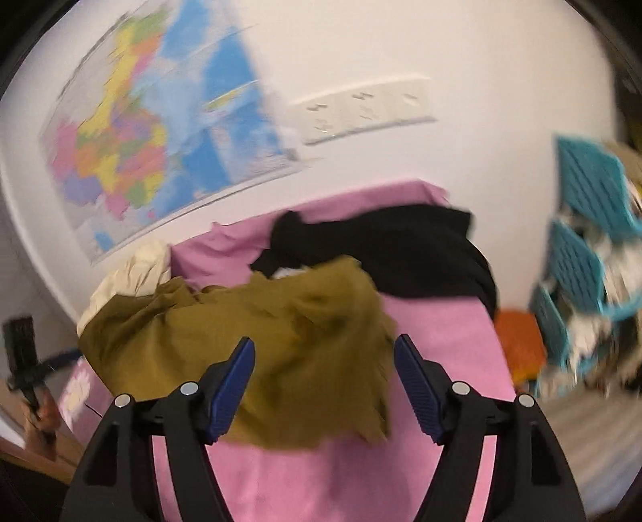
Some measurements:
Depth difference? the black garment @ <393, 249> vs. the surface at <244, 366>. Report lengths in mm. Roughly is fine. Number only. 245
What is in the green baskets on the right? The baskets are blue, not green, and they seem to hold pale and brownish cloth-like items.
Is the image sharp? No, it is rather soft and blurry, so fine details such as the writing on the map can't be read.
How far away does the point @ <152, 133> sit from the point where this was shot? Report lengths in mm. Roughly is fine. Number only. 394
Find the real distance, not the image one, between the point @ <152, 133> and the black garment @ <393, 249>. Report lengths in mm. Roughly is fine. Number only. 573
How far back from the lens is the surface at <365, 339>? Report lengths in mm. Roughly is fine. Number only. 251
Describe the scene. A two-fingered gripper with blue pads is held open over a pink-covered surface with rumpled cloth on it, including a mustard-brown piece, a black piece and a cream one. A colourful map and a row of white switch or socket plates are on the pale wall behind. Blue stacked baskets stand on the right, and a hand holding a black device shows at the left edge.
